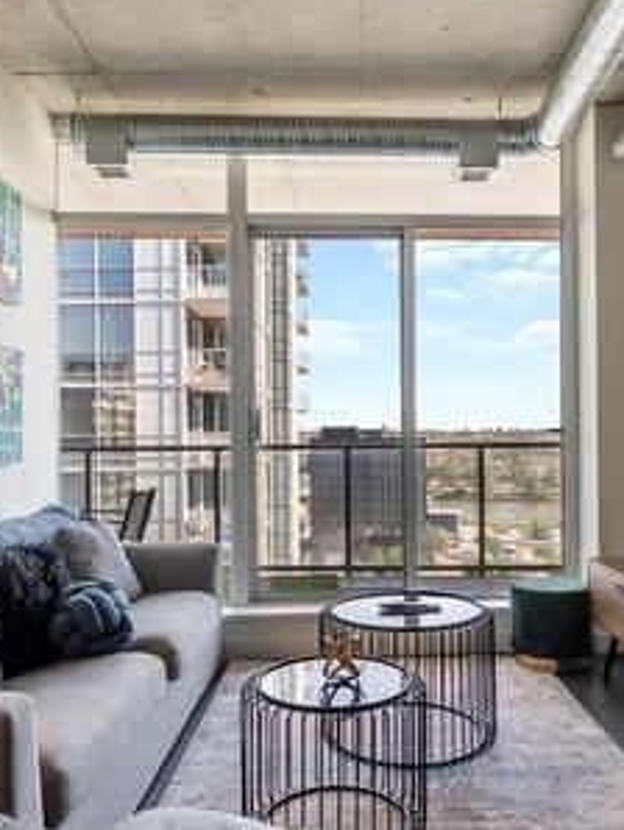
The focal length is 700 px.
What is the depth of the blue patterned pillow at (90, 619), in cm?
228.9
